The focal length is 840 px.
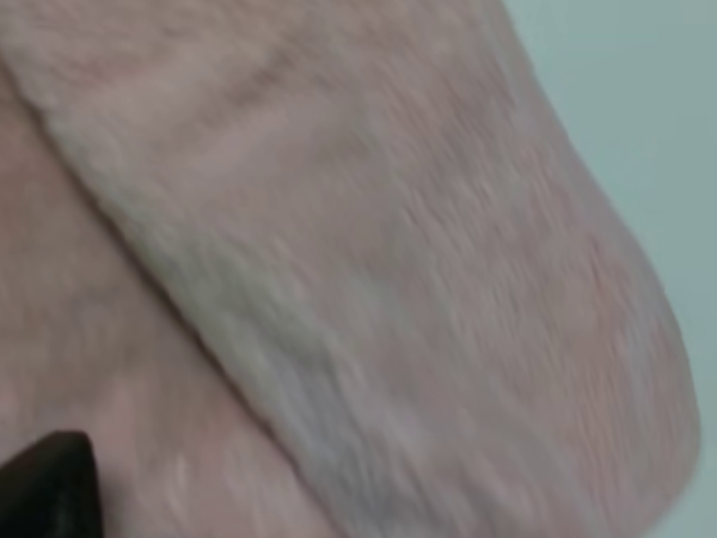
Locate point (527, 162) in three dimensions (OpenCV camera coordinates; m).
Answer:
(0.039, -0.024, 0.193)

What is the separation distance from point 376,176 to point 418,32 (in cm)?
3.5

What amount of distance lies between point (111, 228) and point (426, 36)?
0.258 ft

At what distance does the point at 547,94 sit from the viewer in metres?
0.205

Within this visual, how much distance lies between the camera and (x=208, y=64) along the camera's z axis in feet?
0.509

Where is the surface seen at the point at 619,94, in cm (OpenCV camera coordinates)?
(6.6, -4.4, 21.2)

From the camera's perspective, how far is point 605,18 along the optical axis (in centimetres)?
21.0

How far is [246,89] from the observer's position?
15.7 centimetres

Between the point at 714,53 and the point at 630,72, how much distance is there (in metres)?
0.026

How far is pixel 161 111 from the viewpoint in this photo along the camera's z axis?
0.492 feet

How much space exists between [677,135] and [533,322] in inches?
2.73

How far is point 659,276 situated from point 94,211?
140 millimetres

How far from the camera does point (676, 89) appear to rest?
21.6 cm

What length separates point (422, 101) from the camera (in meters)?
0.179

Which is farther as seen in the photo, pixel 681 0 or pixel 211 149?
pixel 681 0

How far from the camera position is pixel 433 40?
0.183 m

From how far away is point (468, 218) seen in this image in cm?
18.2

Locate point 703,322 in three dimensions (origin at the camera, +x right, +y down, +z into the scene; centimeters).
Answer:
(9.3, 1.4, 22.5)

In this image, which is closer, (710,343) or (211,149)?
(211,149)

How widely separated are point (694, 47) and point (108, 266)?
158mm

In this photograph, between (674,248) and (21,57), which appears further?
(674,248)
